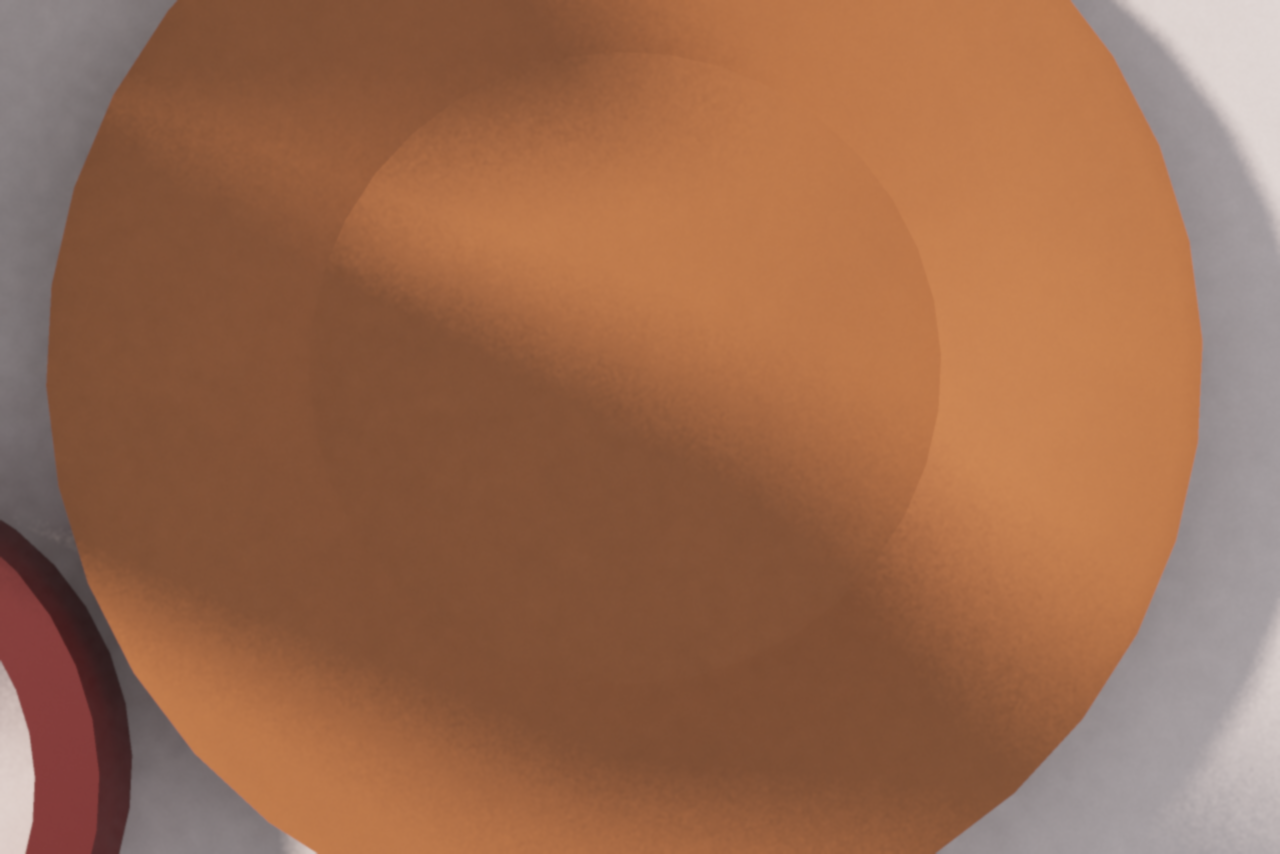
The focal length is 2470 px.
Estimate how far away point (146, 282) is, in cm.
37.8
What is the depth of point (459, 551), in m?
0.387
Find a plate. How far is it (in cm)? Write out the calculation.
Location: (624, 411)
Opposite edges: (51, 427), (1198, 427)
Size in pixels = 1198 - 51 = 1147 px
True size ≈ 17.4 cm
Distance = focal length × true size / size in pixels = 2470 × 17.4 / 1147 = 37.5 cm
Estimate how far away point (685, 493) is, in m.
0.388
